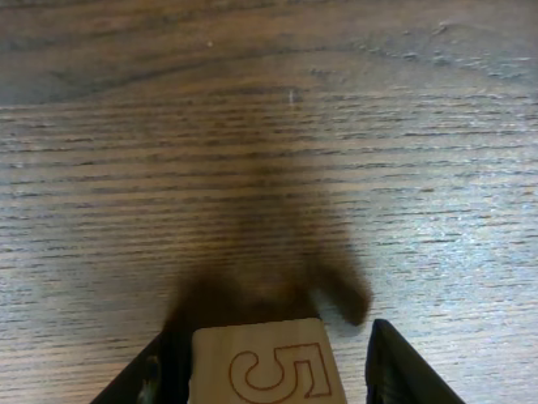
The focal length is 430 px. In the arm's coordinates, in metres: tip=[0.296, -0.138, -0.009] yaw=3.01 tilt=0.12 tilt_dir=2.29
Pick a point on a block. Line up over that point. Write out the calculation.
Block: at (265, 391)
Spot straight below the gripper: (257, 352)
Gap right in the image: about 0.000 m
Gap up in the image: about 0.005 m (measured parallel to the ground, though from here the point appears below the landing spot)
Image right, in the arm's axes = (cos(yaw), sin(yaw)) = (cos(3.01), sin(3.01)) = (-0.991, 0.131)
Image up, in the arm's axes = (-sin(yaw), cos(yaw)) = (-0.131, -0.991)
Move = gap right * image right + gap up * image up = 0.000 * (-0.991, 0.131) + 0.005 * (-0.131, -0.991) = (-0.001, -0.005) m
New position = tip + move = (0.296, -0.138) + (-0.001, -0.005) = (0.295, -0.143) m
Distance to move = sqrt((-0.001)^2 + (-0.005)^2) = 0.005 m
Already lined up (within 0.02 m)? 0.005 < 0.02, so yes
